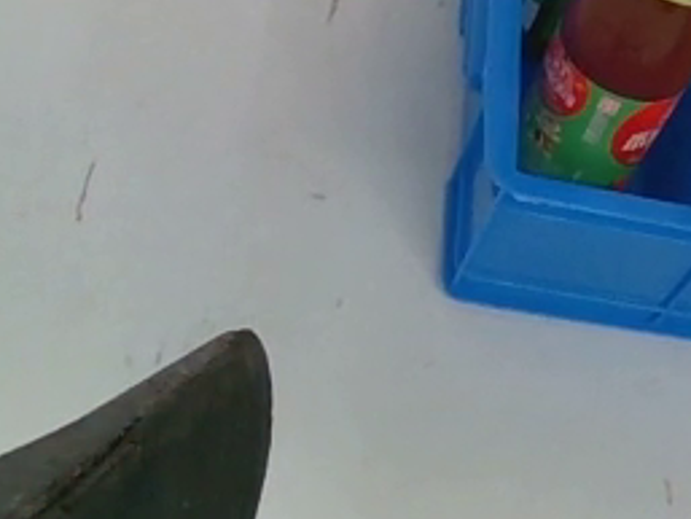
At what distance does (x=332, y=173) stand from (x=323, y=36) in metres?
0.07

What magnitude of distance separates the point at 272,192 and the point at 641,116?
144 millimetres

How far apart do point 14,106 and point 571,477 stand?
9.68 inches

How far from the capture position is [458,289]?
441mm

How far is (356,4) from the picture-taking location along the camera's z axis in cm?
51.3

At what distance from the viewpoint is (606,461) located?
423 mm

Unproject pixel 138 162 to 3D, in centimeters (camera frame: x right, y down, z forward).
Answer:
(-7.4, -3.6, 45.3)

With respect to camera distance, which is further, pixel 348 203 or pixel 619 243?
pixel 348 203

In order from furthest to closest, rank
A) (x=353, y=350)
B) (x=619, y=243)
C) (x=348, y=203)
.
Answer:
(x=348, y=203), (x=353, y=350), (x=619, y=243)

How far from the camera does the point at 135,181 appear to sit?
44.9cm

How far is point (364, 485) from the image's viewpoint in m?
0.40

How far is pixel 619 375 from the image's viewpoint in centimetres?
44.2

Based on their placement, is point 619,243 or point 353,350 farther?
point 353,350

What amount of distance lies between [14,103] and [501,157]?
18.8cm

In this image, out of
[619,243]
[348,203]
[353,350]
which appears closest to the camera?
[619,243]

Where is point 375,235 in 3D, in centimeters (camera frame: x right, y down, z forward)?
(1.3, -1.0, 45.5)

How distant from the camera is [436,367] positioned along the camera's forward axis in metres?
0.43

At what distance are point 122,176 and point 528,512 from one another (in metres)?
0.19

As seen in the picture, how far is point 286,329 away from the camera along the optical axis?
1.405 ft

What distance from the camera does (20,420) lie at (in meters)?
0.40

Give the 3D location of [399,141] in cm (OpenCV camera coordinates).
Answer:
(2.4, -4.9, 48.0)

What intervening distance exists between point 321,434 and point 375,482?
25 millimetres
